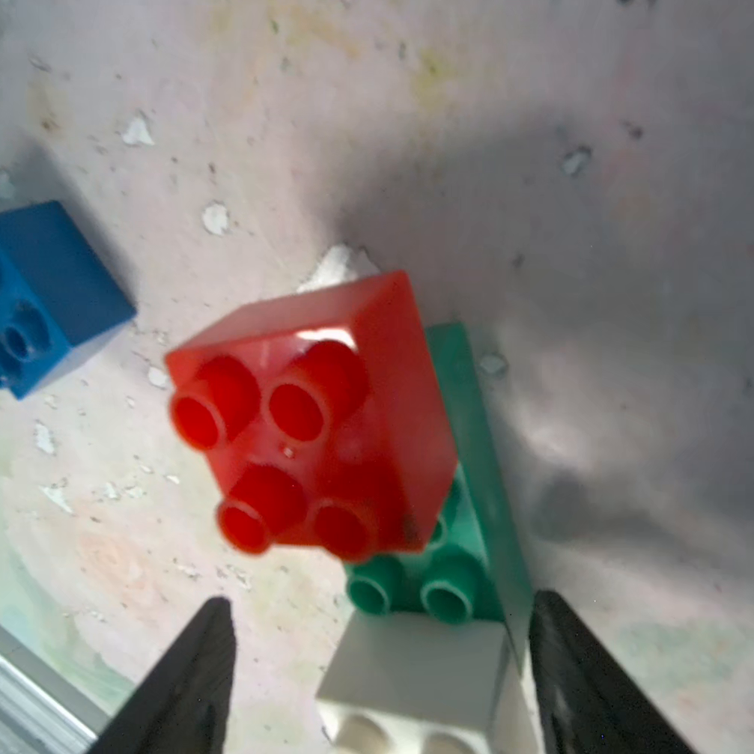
### How much space is there between your fingertips and the green brick at (468, 406) (mm)?
around 40 mm

